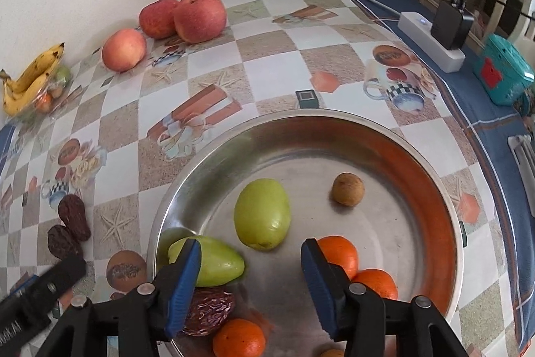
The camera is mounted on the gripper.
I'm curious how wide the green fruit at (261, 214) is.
4.0 cm

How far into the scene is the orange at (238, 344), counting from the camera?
12.1 cm

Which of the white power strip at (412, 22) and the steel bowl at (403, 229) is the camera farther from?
the white power strip

